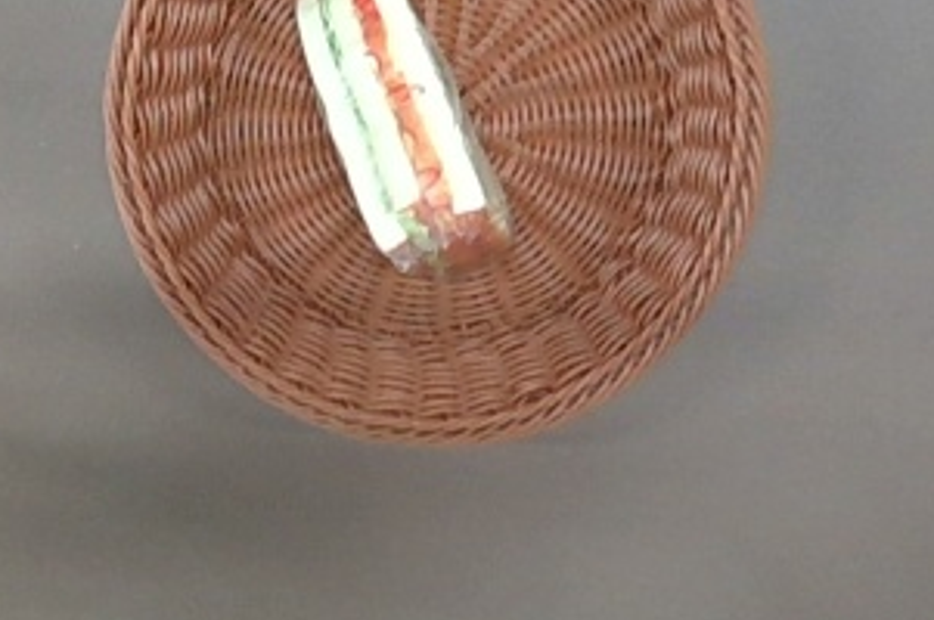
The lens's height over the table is twenty-three inches.
